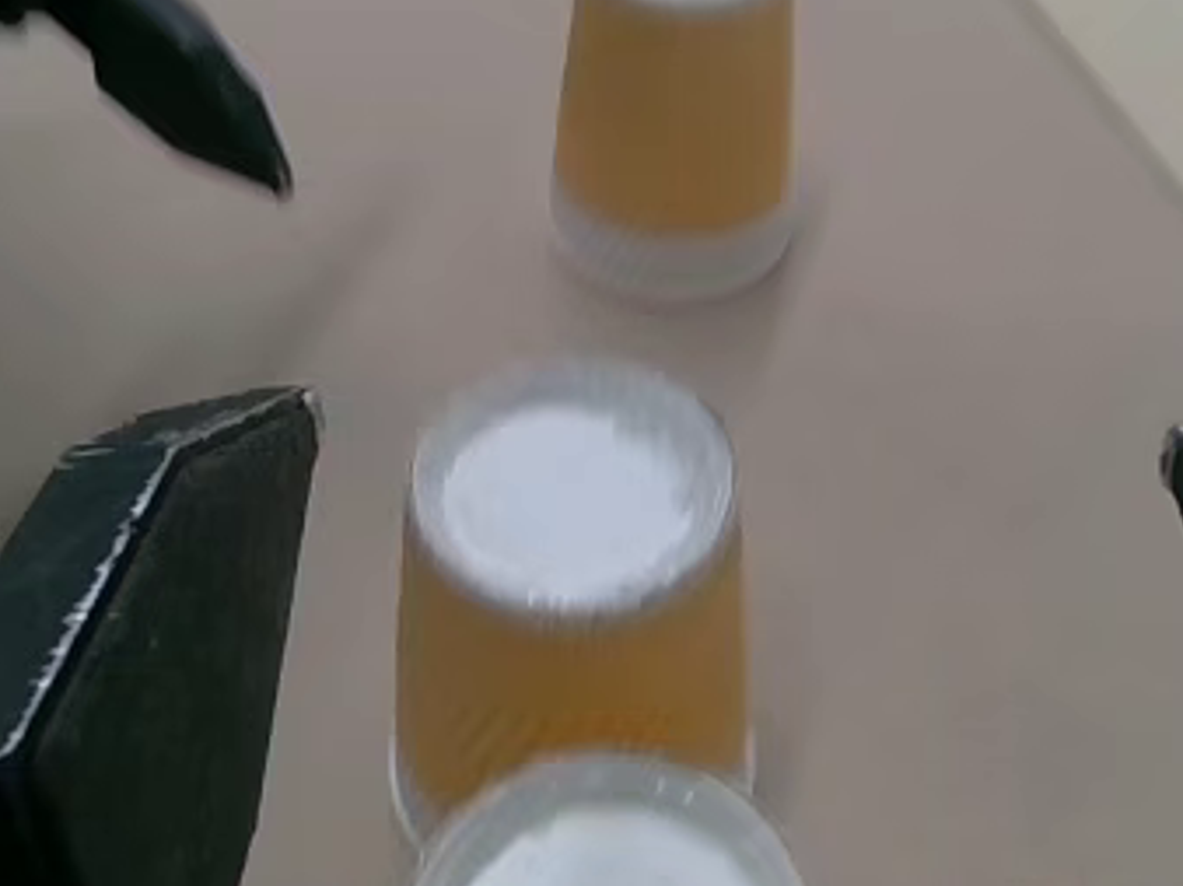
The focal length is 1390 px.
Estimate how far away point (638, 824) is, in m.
0.18
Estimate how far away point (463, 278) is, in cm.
38.0
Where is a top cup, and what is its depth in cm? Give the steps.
Position in the image: (673, 169)
Edge pixels: (561, 99), (789, 99)
Span in pixels = 789 − 561 = 228 px
Actual span ≈ 5.8 cm
Distance from the camera = focal length × actual span ÷ span in pixels = 1390 × 5.8 ÷ 228 = 35.4 cm
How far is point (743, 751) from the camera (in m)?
0.25
